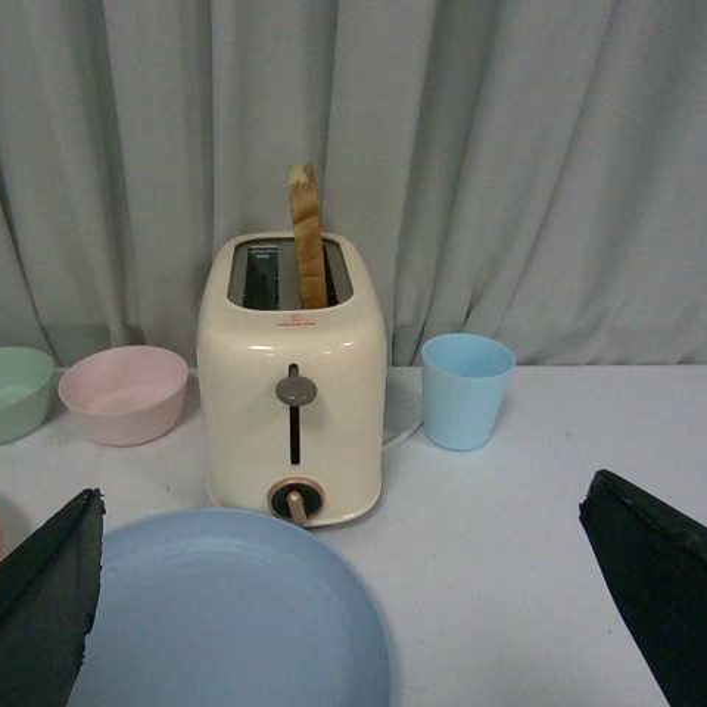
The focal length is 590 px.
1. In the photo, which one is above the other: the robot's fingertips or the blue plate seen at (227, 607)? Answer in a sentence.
In the photo, the robot's fingertips are above the blue plate seen at (227, 607).
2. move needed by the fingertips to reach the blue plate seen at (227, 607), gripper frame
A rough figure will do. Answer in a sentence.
The move that takes the tool tip to the blue plate seen at (227, 607), in its own frame, is 0.04 m to the left, 0.25 m down and 0.17 m forward.
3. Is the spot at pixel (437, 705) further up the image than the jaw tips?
No.
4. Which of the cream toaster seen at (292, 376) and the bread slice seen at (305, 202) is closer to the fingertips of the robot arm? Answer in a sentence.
Comparing the cream toaster seen at (292, 376) with the bread slice seen at (305, 202), the fingertips are nearer to the cream toaster.
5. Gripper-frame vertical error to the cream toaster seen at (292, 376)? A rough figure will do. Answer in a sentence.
For the arm to point straight at the cream toaster seen at (292, 376), its up/down shift in the gripper's own frame is 0.11 m down.
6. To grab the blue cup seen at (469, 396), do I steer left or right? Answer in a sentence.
Horizontally, the blue cup seen at (469, 396) is offset from the gripper to the right.
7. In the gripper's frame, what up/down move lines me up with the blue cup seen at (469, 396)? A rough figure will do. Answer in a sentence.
In the gripper's own frame, the vertical correction needed to align with the blue cup seen at (469, 396) is 0.19 m down.
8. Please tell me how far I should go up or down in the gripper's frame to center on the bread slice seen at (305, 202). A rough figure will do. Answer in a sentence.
For the arm to point straight at the bread slice seen at (305, 202), its up/down shift in the gripper frame is 0.04 m down.
